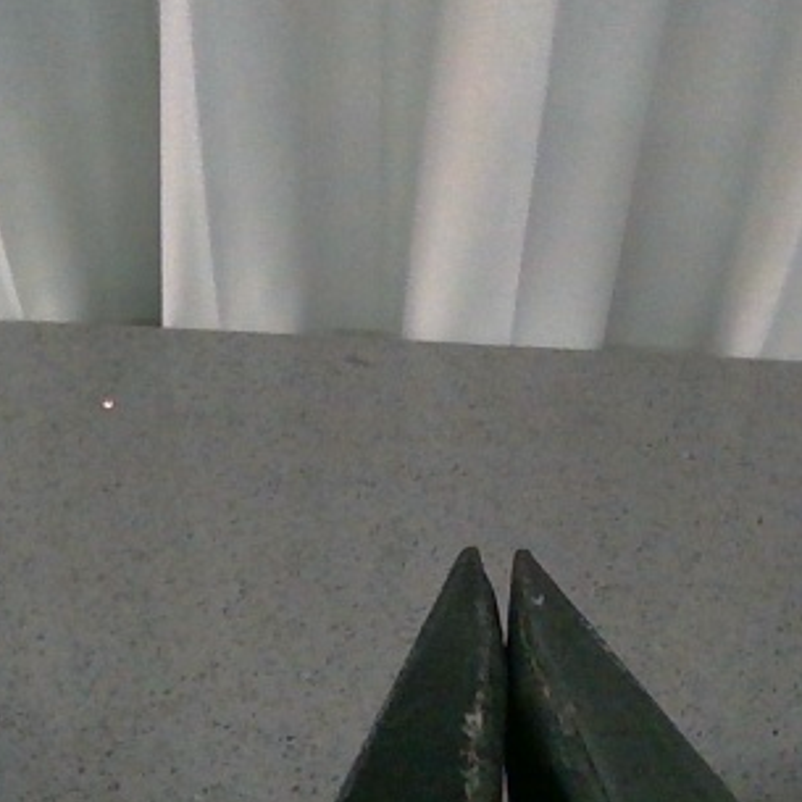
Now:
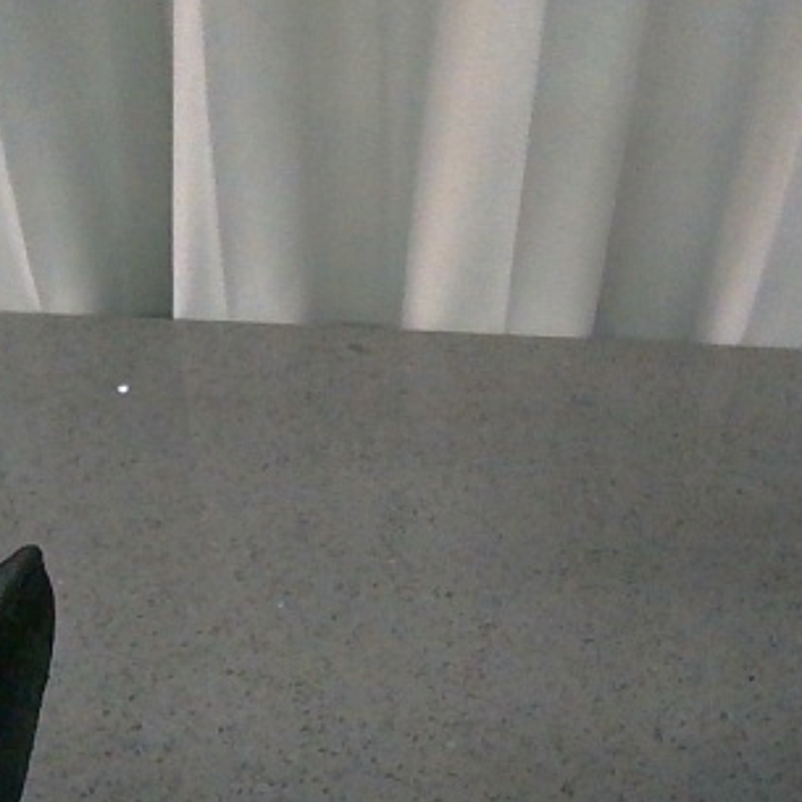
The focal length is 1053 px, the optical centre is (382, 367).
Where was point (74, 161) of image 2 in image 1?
[57, 163]
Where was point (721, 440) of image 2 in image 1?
[739, 464]
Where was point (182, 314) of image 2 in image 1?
[172, 322]
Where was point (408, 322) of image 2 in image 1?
[410, 332]
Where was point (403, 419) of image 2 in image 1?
[403, 439]
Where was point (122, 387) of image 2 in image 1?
[107, 403]
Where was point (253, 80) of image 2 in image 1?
[246, 79]
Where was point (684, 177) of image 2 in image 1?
[701, 183]
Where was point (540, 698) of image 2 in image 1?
hidden
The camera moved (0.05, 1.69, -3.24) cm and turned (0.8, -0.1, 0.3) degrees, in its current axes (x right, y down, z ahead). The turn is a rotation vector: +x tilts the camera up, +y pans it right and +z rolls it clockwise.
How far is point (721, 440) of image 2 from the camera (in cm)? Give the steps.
Match in image 1: (739, 464)
Lens distortion: small
Without the rotation = (739, 464) rotated by (-0.8, 0.1, -0.3) degrees = (742, 477)
Disparity in y = 477 − 440 = 37 px
Pixels from centre = 477 − 367 = 110 px
Depth = (focal length × move down − pixels from centre × move ahead) ÷ disparity = (1053 × 1.69 − 110 × (-3.24)) ÷ 37 = (1779.57 − (-356.4)) ÷ 37 = 2135.97 ÷ 37 = 57.7 cm
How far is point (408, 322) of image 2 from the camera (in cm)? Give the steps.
Match in image 1: (410, 332)
Lens distortion: small
Without the rotation = (410, 332) rotated by (-0.8, 0.1, -0.3) degrees = (412, 347)
Disparity in y = 347 − 322 = 25 px
Pixels from centre = 347 − 367 = -20 px
Depth = (focal length × move down − pixels from centre × move ahead) ÷ disparity = (1053 × 1.69 − (-20) × (-3.24)) ÷ 25 = (1779.57 − 64.8) ÷ 25 = 1714.77 ÷ 25 = 68.6 cm
